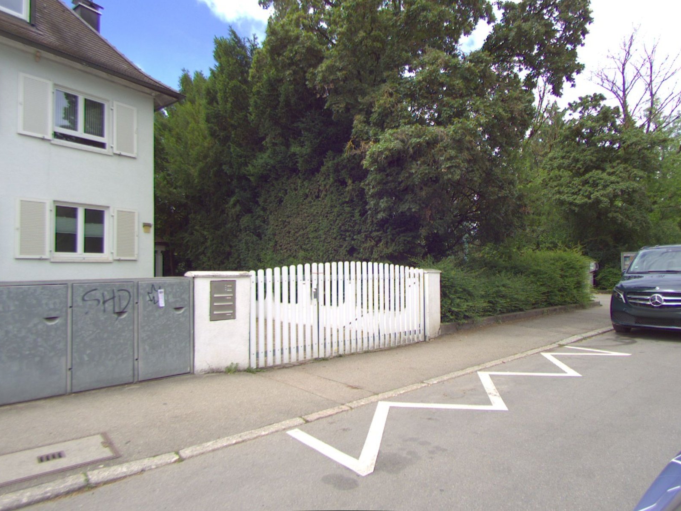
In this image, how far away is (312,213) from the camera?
1171cm

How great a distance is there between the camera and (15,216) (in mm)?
10121

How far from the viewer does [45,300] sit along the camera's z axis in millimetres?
4530

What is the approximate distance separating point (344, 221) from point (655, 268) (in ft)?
22.4

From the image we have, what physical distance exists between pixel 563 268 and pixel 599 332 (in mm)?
4089

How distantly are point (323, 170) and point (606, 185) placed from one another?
46.6 ft

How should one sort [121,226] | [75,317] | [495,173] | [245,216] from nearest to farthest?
[75,317] → [495,173] → [121,226] → [245,216]

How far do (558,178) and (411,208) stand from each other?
17.0m

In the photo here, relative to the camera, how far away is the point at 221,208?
17324 millimetres

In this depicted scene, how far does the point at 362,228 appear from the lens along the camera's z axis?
10.7 meters

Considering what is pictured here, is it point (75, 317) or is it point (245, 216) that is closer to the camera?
point (75, 317)

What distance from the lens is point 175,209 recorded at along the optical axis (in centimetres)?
2074

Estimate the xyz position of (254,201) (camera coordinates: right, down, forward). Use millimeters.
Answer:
(-3116, -1903, 15338)

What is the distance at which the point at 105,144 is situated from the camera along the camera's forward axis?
1177cm

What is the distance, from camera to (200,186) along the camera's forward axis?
1641 cm

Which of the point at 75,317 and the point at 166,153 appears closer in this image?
the point at 75,317

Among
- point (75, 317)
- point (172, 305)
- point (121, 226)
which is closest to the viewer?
point (75, 317)

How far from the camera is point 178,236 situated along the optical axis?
18703 millimetres

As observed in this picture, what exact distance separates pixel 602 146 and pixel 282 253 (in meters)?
18.9

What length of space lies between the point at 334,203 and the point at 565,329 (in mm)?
6057

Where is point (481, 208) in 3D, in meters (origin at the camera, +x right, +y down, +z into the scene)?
(4.26, -1.38, 12.70)

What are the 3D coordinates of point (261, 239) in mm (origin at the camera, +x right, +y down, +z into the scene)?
(-2760, -527, 14691)

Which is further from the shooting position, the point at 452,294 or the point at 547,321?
the point at 547,321
